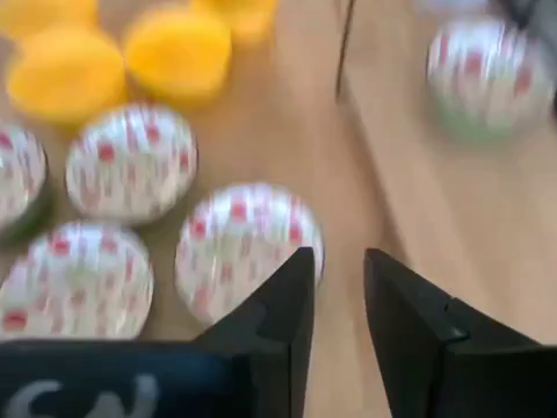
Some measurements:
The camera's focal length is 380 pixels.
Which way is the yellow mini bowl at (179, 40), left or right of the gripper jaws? For the yellow mini bowl at (179, 40), it's left.
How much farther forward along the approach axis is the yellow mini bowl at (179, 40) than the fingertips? 0.402 metres forward.
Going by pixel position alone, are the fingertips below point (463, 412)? No.
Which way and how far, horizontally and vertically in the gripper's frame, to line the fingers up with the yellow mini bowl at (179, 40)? Move 0.162 metres left and 0.083 metres up.
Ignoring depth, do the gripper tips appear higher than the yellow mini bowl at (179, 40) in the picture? No.
